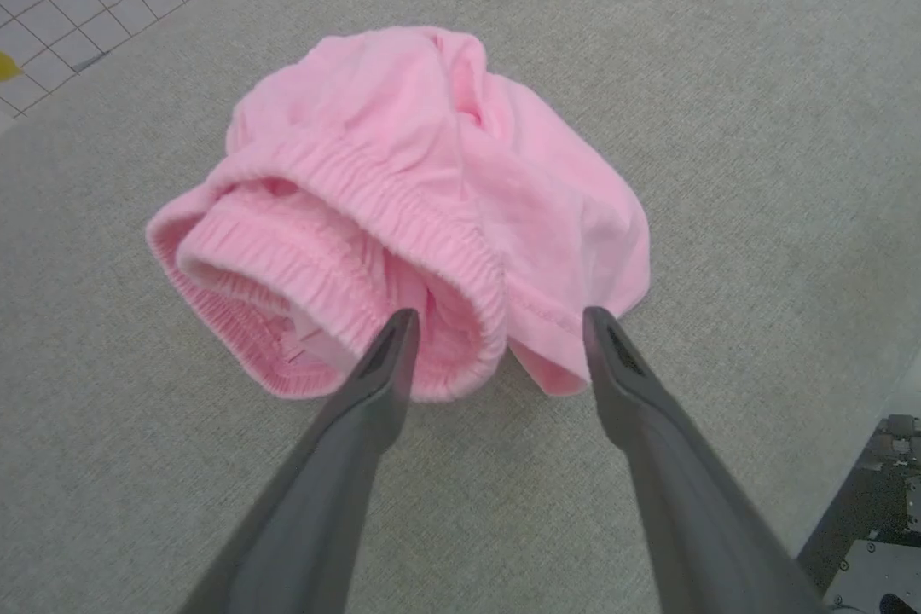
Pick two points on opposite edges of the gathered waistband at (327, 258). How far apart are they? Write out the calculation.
True size ≈ 8.7 cm
Opposite edges: (236, 153), (450, 398)
Size in the image = √((450 − 236)² + (398 − 153)²) = 325 px
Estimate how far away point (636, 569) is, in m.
0.176
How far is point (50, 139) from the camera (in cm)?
23.2
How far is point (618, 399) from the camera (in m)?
0.083
